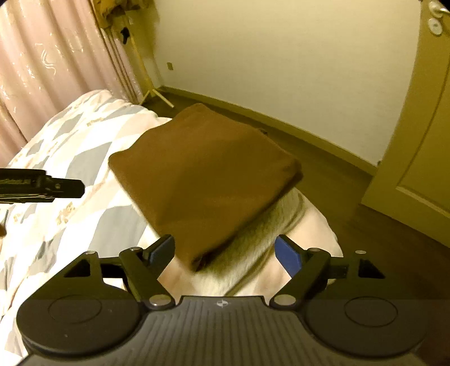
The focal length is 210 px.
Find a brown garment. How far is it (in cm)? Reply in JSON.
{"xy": [200, 174], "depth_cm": 29.1}
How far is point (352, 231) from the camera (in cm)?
92.8
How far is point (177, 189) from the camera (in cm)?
28.2
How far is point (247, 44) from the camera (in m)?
1.12
